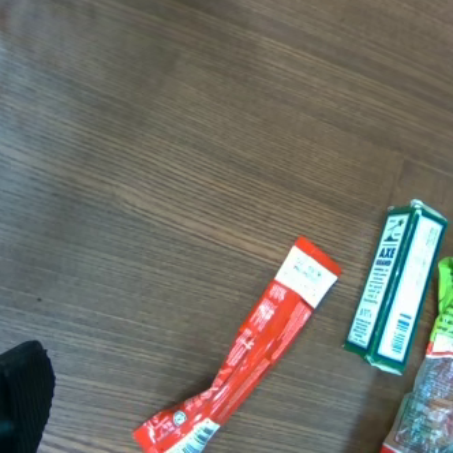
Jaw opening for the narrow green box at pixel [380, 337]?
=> 3.5 cm.
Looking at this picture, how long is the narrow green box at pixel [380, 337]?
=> 9.7 cm.
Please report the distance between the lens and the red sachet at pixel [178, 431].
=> 23.8 cm.
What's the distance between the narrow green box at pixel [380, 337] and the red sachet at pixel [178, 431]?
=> 12.3 cm.
